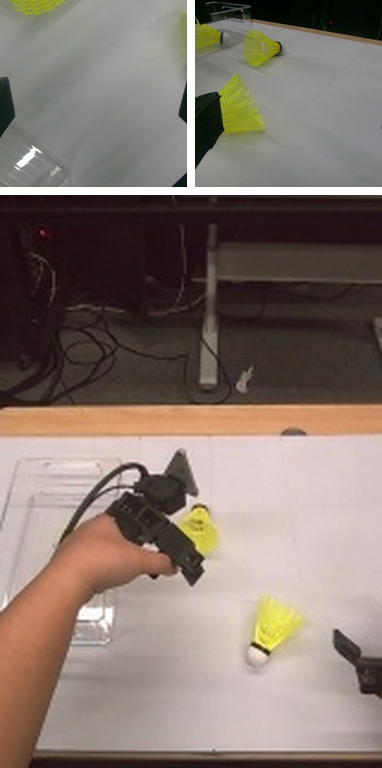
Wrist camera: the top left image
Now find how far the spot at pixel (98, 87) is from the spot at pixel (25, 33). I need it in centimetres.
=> Somewhere around 8.5 centimetres.
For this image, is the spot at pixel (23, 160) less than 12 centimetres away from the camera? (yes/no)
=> No.
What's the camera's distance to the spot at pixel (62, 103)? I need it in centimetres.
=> The depth is 17.1 centimetres.
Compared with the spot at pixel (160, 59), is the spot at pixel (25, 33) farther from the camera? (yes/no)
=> No.
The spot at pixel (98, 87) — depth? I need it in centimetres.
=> 17.6 centimetres or so.
